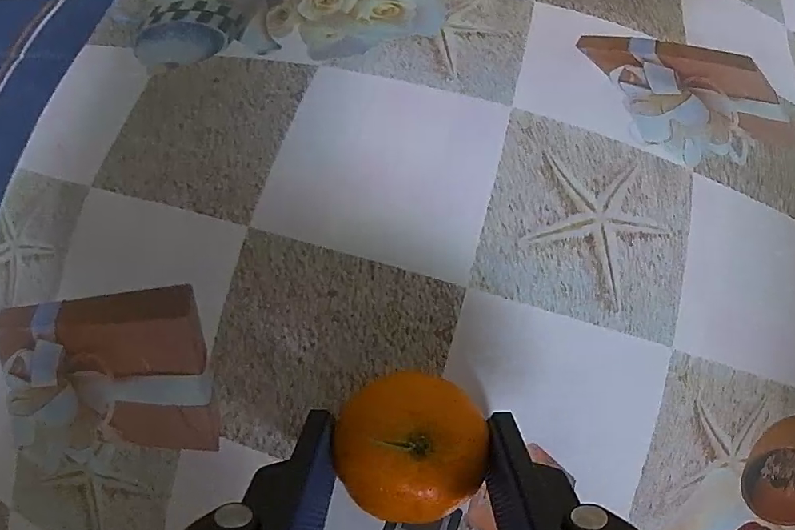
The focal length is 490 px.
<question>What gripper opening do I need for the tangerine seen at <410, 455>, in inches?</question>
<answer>Probably around 1.4 inches.</answer>
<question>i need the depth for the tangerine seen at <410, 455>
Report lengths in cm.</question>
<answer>It's about 10.1 centimeters away.</answer>
